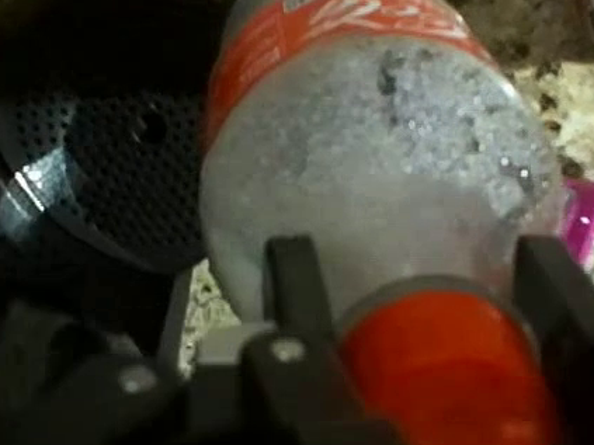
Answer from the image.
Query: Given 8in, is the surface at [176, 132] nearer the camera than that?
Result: no
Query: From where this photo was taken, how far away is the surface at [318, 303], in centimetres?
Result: The depth is 14.4cm.
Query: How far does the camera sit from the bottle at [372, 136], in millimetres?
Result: Close to 187mm.
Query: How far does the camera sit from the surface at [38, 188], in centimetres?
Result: Maybe 41.8cm.
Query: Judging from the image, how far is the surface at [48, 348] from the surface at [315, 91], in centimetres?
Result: roughly 10.5cm
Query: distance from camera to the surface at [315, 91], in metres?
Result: 0.196m or so.
